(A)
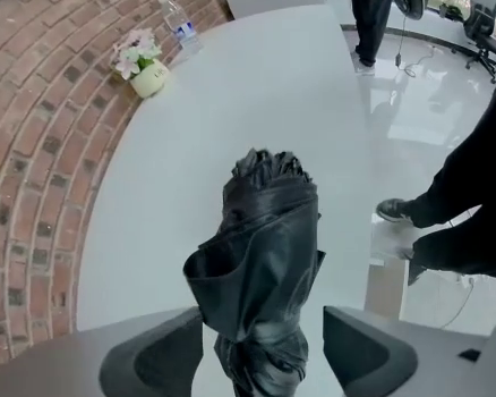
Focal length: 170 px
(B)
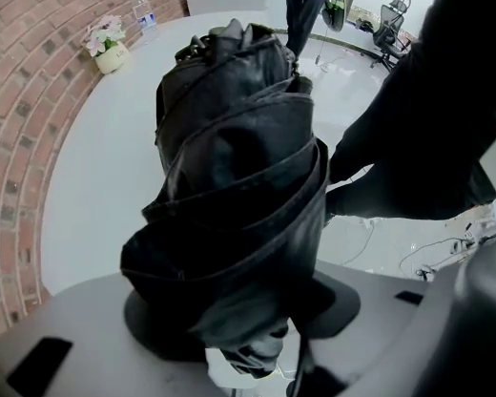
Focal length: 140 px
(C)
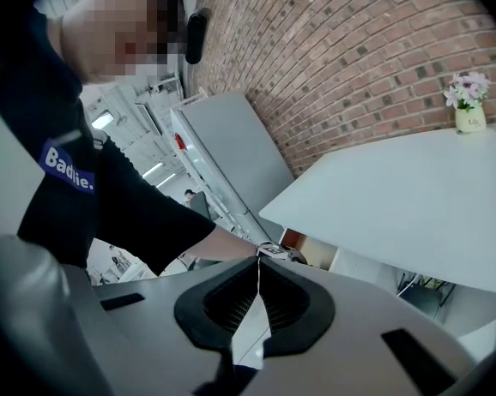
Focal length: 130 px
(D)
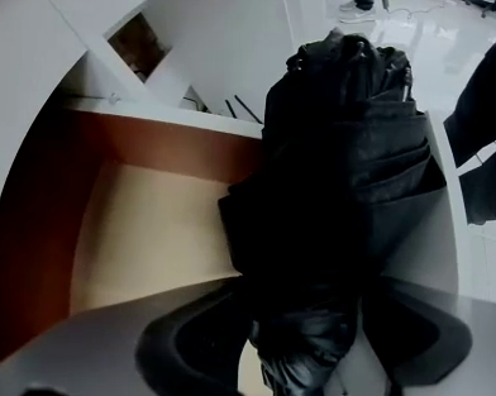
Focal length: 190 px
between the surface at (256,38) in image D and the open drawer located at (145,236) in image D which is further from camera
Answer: surface at (256,38) in image D
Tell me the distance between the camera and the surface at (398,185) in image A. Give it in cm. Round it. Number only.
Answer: 80
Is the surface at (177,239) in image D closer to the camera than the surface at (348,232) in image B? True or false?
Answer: True
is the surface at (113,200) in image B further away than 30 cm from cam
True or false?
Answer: False
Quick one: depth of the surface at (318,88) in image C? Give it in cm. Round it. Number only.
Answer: 49
